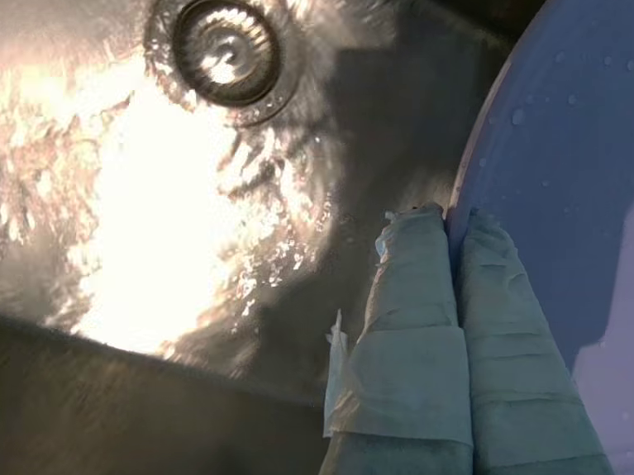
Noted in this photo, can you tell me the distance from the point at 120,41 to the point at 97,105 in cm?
5.2

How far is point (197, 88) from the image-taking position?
17.79 inches

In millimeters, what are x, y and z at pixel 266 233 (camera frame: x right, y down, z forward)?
(-42, -3, 481)

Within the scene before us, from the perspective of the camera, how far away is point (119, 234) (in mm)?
471

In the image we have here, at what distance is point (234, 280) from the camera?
1.598 ft

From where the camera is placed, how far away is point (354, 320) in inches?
19.79

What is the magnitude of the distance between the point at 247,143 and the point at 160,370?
8.37 inches

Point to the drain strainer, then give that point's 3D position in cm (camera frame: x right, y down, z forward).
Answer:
[224, 39], at (-7.1, -15.7, 44.5)

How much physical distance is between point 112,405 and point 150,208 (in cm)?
15.9

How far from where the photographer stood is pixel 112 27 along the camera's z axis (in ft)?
1.435

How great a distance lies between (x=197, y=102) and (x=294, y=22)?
0.101 meters

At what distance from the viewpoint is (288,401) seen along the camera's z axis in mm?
507

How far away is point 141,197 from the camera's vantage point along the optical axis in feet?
1.531

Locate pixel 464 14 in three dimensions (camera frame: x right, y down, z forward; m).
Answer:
(0.125, -0.188, 0.445)

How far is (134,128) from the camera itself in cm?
45.5
